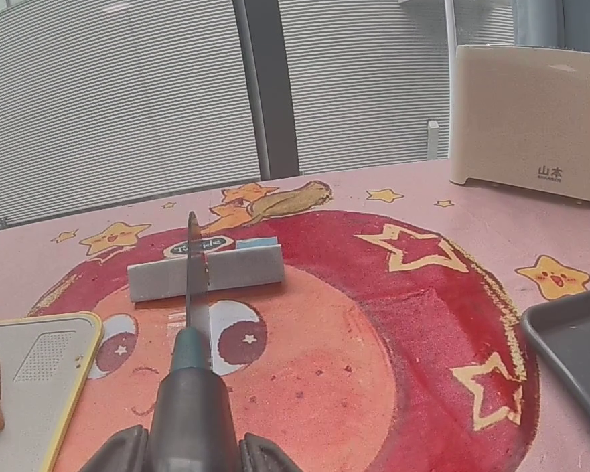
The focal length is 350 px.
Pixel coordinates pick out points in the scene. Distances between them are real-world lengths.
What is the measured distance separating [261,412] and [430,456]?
7.9 centimetres

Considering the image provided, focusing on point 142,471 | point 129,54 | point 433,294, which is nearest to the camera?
point 142,471

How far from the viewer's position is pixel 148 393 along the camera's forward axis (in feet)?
0.537

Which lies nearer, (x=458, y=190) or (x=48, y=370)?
(x=48, y=370)

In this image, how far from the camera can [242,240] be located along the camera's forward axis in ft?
1.054

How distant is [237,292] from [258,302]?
0.062ft

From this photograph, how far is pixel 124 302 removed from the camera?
24.1 centimetres

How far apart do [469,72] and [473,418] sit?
1.163 feet

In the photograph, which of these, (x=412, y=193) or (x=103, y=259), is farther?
(x=412, y=193)

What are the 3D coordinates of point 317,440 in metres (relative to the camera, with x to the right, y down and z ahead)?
(0.014, 0.090, 0.142)

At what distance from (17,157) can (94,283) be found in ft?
2.971

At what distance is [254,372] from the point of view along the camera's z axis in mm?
179

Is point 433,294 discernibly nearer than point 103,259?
Yes

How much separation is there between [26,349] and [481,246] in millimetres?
359

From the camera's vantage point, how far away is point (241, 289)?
250 millimetres

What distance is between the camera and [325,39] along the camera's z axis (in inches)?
33.51

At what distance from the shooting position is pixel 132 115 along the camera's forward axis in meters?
0.893

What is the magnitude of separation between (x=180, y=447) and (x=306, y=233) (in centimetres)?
26.7

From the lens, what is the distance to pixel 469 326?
0.672 ft

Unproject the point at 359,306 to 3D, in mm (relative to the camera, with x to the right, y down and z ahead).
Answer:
(42, 45, 228)

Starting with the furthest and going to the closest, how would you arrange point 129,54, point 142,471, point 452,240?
point 129,54, point 452,240, point 142,471

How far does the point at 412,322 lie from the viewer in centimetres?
21.1

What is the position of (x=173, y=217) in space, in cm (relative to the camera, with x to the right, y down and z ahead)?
(-13.9, -2.2, 38.7)
